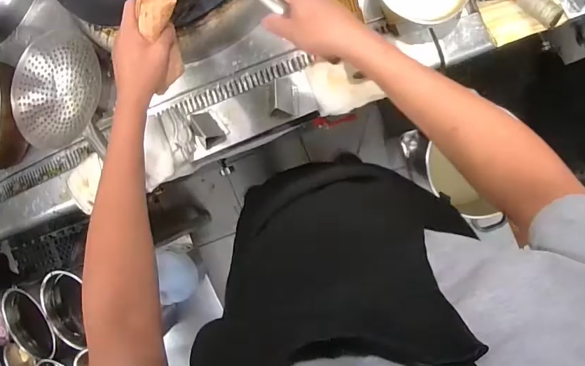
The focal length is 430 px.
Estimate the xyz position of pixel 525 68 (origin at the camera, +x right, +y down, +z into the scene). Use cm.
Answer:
(91.1, -43.9, 147.8)

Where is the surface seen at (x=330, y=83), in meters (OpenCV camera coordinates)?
(0.065, -0.172, 0.735)

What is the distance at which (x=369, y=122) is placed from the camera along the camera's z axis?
1.52 metres

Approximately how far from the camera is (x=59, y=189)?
2.735 feet

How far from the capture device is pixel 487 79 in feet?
4.70

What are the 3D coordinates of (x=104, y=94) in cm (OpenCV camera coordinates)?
(-37.6, -14.9, 77.6)

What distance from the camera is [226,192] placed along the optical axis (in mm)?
1610

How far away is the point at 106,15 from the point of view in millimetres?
665

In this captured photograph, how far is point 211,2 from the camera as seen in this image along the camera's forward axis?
2.296 feet

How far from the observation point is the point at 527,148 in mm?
372

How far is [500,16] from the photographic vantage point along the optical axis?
0.71 meters

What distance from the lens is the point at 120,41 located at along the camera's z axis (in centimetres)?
50.2
